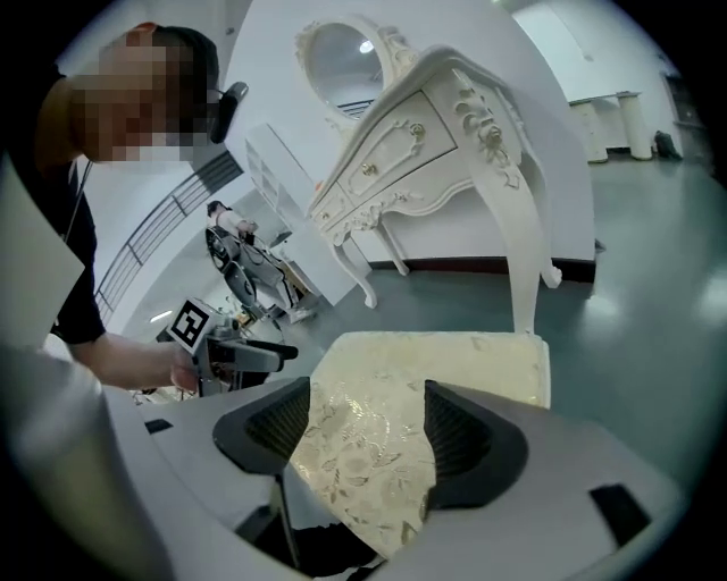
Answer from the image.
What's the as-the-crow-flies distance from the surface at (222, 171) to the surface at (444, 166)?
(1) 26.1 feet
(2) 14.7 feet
2
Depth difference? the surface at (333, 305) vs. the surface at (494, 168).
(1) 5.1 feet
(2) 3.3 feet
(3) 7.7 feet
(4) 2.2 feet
1
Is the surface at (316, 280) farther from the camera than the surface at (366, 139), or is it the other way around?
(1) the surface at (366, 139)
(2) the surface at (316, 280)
2
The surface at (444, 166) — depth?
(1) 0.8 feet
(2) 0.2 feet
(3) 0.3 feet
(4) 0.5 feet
1
